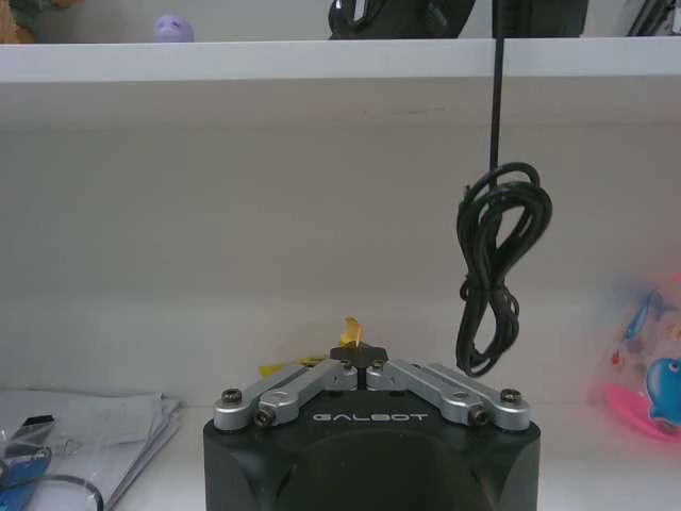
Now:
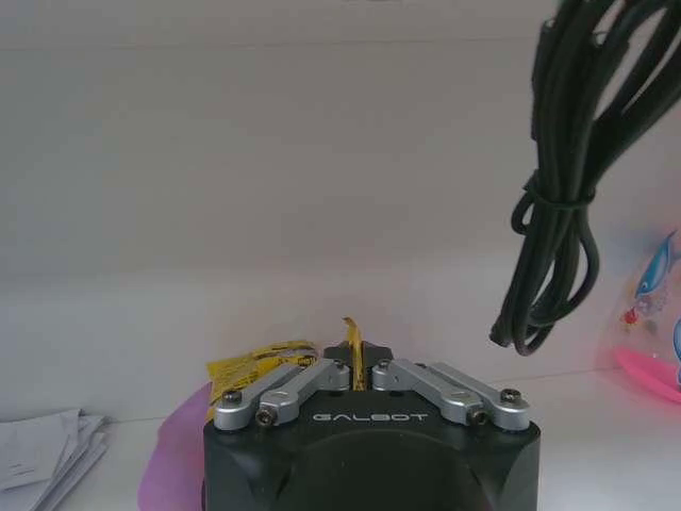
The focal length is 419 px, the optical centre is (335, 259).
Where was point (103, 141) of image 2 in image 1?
[197, 193]
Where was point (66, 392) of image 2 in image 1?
[152, 379]
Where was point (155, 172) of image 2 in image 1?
[233, 218]
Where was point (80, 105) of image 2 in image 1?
[183, 168]
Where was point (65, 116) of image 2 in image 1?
[172, 175]
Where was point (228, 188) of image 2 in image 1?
[286, 233]
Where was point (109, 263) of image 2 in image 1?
[193, 283]
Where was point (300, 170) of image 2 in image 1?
[342, 221]
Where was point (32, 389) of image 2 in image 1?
[129, 374]
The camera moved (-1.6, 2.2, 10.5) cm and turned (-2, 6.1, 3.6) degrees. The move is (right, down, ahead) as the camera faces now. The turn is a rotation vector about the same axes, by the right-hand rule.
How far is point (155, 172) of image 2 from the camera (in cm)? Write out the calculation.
Match in image 1: (233, 218)
Lens distortion: small
Corrected for the turn = (233, 218) rotated by (2, -6.1, -3.6) degrees = (181, 210)
Shift in y = 210 - 172 = 38 px
Pixels from centre = 210 - 259 = -49 px
Depth = (focal length · move down - pixels from centre · move ahead) / shift = (419 · 2.2 - (-49) · 10.5) / 38 = (921.8 - (-514.5)) / 38 = 1436.3 / 38 = 37.8 cm
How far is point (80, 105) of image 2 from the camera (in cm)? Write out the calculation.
Match in image 1: (183, 168)
Lens distortion: small
Corrected for the turn = (183, 168) rotated by (2, -6.1, -3.6) degrees = (122, 160)
Shift in y = 160 - 105 = 55 px
Pixels from centre = 160 - 259 = -99 px
Depth = (focal length · move down - pixels from centre · move ahead) / shift = (419 · 2.2 - (-99) · 10.5) / 55 = (921.8 - (-1039.5)) / 55 = 1961.3 / 55 = 35.7 cm
